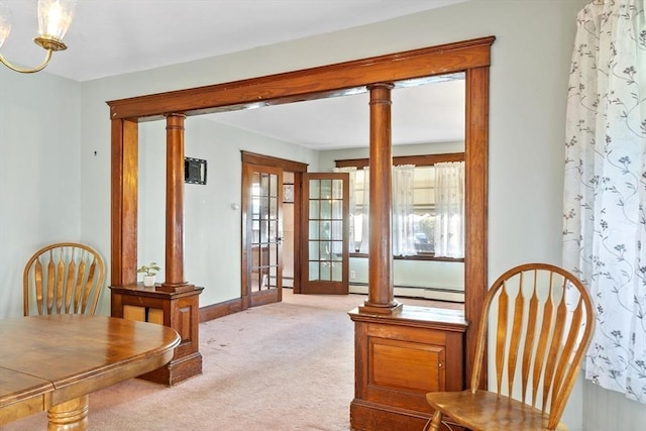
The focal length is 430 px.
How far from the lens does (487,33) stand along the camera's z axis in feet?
7.63

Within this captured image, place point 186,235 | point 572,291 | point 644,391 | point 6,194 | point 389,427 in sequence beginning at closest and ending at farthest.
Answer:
point 644,391
point 572,291
point 389,427
point 6,194
point 186,235

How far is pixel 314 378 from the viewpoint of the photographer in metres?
3.34

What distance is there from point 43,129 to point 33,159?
27 cm

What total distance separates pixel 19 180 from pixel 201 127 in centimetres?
216

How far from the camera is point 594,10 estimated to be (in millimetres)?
1924

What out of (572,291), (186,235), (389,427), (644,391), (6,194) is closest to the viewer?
(644,391)

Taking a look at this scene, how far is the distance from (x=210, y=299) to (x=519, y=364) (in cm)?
384

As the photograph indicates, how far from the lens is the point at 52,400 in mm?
1302

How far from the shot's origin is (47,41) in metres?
1.61

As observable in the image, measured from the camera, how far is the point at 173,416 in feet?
8.75

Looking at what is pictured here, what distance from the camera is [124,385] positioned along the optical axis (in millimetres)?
3199

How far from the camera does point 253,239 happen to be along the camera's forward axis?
5996 millimetres

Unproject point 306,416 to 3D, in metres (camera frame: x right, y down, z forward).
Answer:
(-0.10, 1.25, 2.68)

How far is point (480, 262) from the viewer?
7.63 ft

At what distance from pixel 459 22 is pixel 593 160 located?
3.44 ft

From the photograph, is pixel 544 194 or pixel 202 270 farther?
pixel 202 270

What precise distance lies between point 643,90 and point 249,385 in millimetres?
2914

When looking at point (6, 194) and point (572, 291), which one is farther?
point (6, 194)

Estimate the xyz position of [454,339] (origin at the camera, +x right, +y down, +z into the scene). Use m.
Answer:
(0.71, 0.67, 2.32)

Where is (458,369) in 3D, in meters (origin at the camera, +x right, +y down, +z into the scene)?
(0.73, 0.83, 2.31)

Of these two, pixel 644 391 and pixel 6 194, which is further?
pixel 6 194

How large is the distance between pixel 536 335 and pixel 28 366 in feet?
7.29
